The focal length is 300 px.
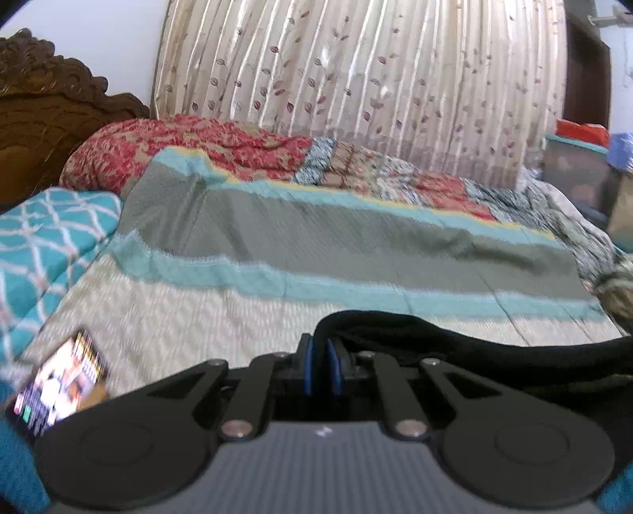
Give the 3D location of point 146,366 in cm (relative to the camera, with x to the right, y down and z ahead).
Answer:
(-21.7, 11.6, 29.8)

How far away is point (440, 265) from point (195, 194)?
0.616 metres

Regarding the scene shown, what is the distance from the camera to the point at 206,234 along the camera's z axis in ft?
1.974

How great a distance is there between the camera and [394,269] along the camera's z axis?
637 millimetres

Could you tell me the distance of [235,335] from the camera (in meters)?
0.390

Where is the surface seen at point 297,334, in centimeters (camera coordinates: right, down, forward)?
(-3.7, 8.9, 40.7)

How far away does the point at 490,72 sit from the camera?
1070 millimetres

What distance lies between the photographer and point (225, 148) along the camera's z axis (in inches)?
34.77

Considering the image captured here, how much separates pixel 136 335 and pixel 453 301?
1.864 ft

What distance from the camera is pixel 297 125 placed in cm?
121.2

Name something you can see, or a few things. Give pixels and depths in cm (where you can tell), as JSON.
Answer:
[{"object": "lit phone", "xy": [59, 384]}, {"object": "bed", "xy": [198, 316], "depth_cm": 41.5}]

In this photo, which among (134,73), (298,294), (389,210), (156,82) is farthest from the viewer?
(156,82)

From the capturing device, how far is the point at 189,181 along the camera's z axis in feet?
2.126

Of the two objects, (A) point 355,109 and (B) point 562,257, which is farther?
(A) point 355,109

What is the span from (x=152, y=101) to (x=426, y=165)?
138.4cm

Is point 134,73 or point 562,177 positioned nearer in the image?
point 134,73

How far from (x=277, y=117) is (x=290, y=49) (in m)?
0.340

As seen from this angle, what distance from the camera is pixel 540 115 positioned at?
1143 millimetres
